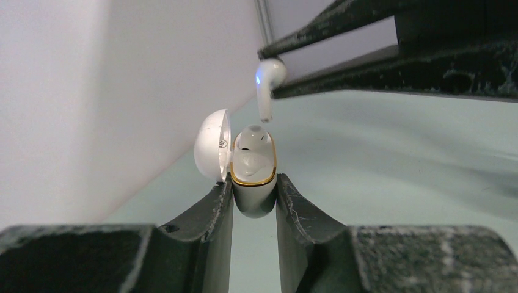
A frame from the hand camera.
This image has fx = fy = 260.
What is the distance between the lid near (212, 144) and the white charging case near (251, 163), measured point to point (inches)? about 0.8 inches
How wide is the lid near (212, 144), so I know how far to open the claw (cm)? about 1.8 centimetres
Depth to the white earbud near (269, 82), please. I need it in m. about 0.129 metres
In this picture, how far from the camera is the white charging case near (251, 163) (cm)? about 12.9 centimetres
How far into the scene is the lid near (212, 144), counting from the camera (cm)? about 12.7 centimetres
